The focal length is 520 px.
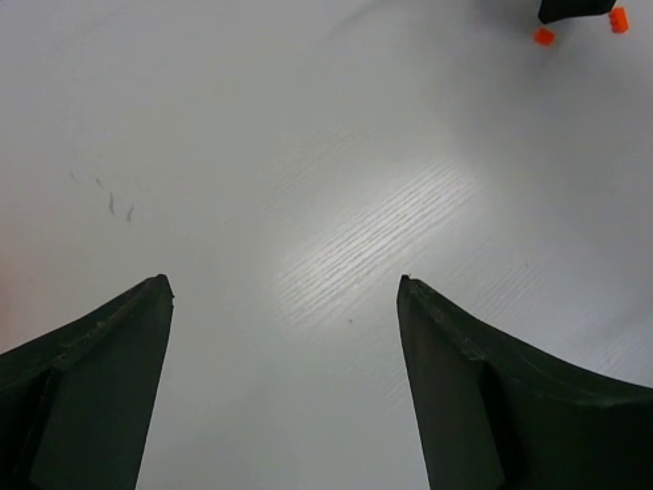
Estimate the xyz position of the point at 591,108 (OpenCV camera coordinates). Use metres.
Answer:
(0.251, -0.130, 0.498)

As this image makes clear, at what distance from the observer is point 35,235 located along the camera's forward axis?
15.91 inches

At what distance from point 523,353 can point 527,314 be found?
384 millimetres

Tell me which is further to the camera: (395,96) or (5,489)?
(395,96)

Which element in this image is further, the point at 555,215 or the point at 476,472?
the point at 555,215

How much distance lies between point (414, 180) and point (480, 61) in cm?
14.0

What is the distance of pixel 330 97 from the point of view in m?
0.46

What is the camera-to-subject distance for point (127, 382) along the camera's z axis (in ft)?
0.37

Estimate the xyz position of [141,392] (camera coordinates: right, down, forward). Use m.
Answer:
(-0.044, 0.035, 0.124)

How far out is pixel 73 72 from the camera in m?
0.43

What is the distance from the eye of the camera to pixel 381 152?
0.46 meters

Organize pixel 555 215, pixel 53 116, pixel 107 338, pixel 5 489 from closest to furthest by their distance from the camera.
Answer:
pixel 5 489
pixel 107 338
pixel 53 116
pixel 555 215

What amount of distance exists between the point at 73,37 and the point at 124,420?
0.43m

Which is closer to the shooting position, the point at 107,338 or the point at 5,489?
the point at 5,489

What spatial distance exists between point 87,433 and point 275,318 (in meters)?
0.33

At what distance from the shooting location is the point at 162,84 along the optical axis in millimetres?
443

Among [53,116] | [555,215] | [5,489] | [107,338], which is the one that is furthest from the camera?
[555,215]

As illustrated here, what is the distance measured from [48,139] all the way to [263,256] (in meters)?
0.20

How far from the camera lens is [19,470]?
7.1cm

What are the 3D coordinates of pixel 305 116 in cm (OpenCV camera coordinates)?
(-1.9, -11.3, 45.6)

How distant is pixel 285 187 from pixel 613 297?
0.30m

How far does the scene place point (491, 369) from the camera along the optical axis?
0.08 m

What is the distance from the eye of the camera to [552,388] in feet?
0.23
